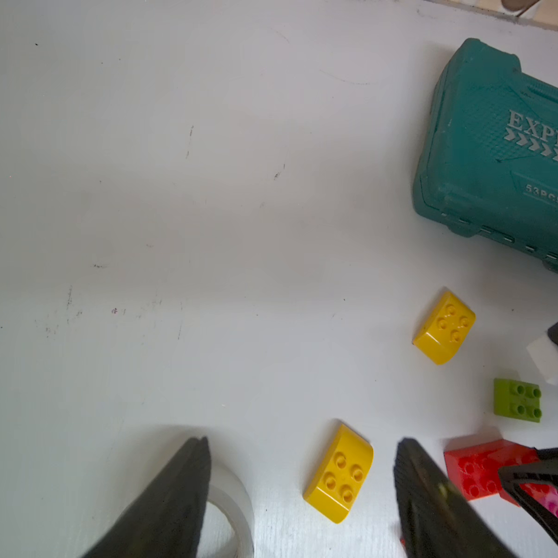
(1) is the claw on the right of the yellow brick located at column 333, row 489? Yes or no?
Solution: no
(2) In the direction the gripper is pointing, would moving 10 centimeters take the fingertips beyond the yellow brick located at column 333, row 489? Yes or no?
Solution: yes
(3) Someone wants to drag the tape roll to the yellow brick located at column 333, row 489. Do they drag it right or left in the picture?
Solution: right
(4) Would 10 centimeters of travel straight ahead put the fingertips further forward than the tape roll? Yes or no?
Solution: yes
